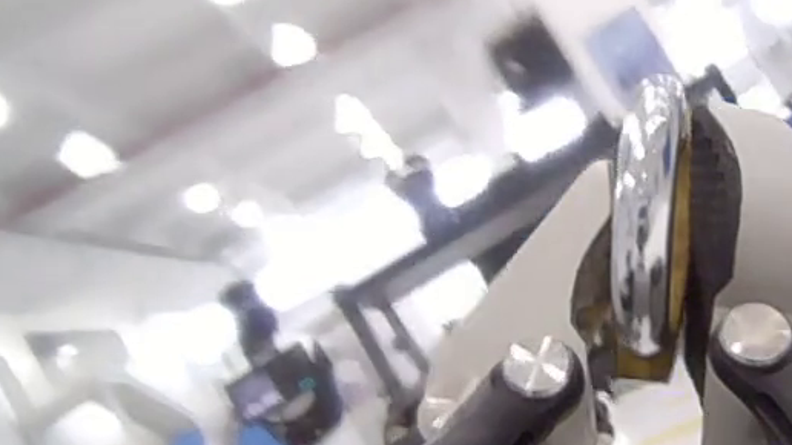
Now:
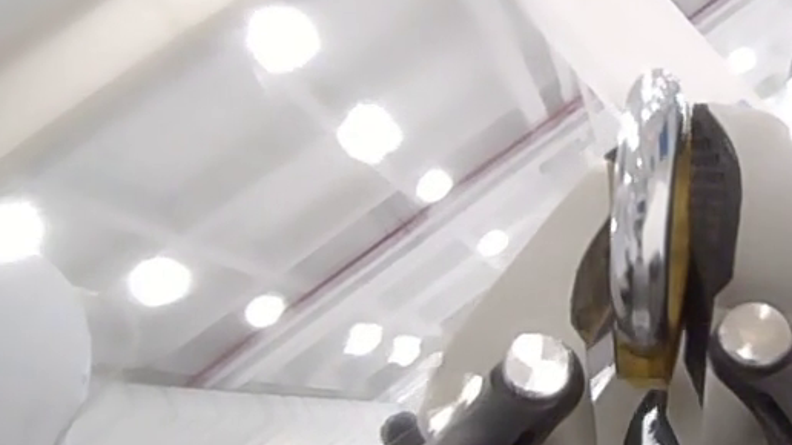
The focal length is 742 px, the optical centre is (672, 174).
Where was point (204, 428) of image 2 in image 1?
[11, 275]
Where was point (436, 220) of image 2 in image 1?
[292, 82]
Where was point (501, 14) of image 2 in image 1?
out of view
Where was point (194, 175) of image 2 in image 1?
out of view
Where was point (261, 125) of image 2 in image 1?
out of view
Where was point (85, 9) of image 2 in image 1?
out of view
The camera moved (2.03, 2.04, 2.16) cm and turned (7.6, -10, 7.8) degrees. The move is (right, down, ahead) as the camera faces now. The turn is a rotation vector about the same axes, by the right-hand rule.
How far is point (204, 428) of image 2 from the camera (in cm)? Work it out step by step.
In image 1: (11, 275)
Lens distortion: too large to triangulate
Depth ≈ 510.6 cm
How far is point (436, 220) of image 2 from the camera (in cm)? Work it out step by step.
In image 1: (292, 82)
Lens distortion: small
Corrected for the turn = (292, 82) rotated by (-7.6, 10, -7.8) degrees = (442, 224)
Disparity in x = 442 - 436 = 6 px, too small to triangulate
Depth ≈ 568.5 cm
